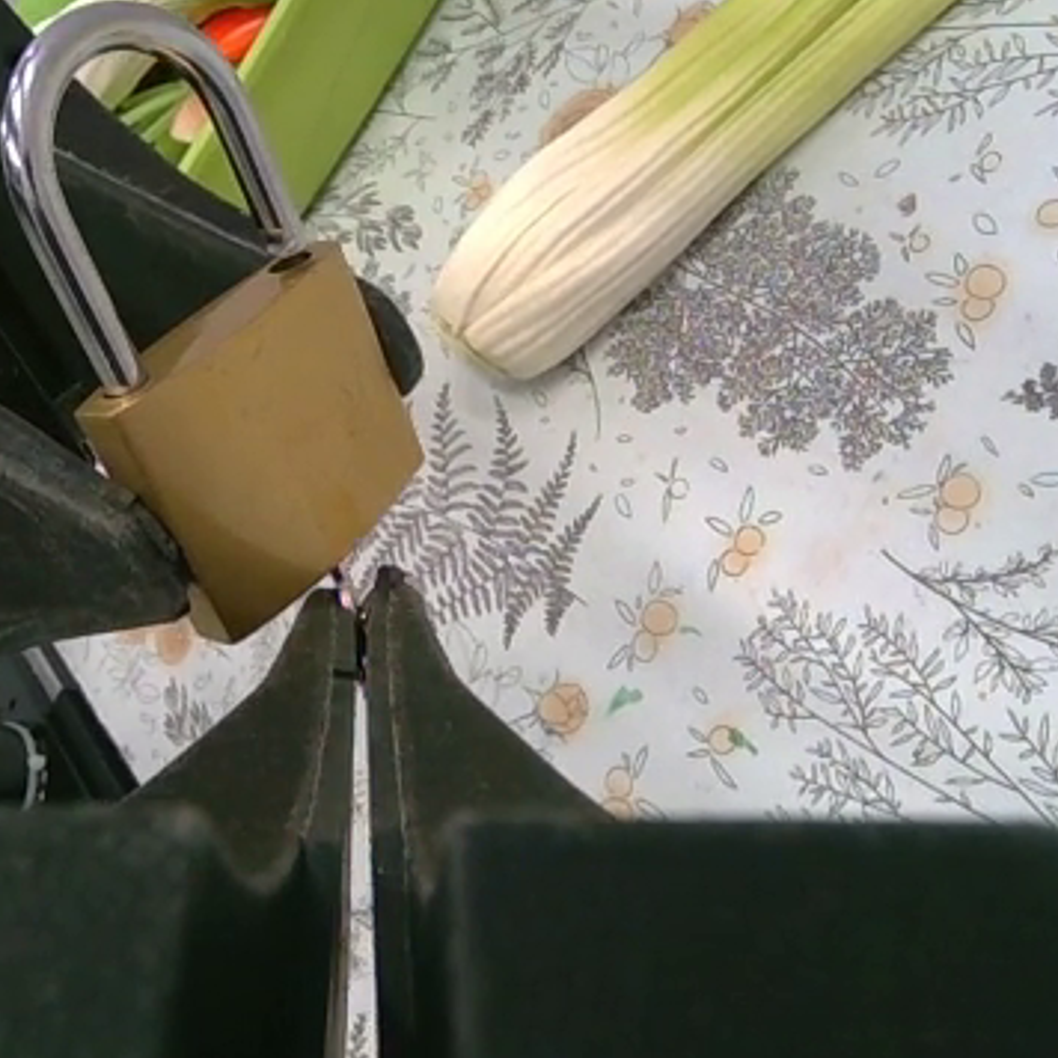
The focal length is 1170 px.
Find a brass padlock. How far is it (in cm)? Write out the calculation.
Pixel: (263, 435)
Edges: (36, 39), (340, 560)
Size in the image = sqrt((340 - 36)^2 + (560 - 39)^2) = 603 px
Actual size ≈ 6.5 cm
Depth = focal length * actual size / size in the image = 1170 * 6.5 / 603 = 12.6 cm
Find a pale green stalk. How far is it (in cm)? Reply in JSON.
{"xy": [566, 248], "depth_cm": 38.7}
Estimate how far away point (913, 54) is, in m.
0.356
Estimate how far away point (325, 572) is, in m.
0.138
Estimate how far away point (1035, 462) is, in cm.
29.3
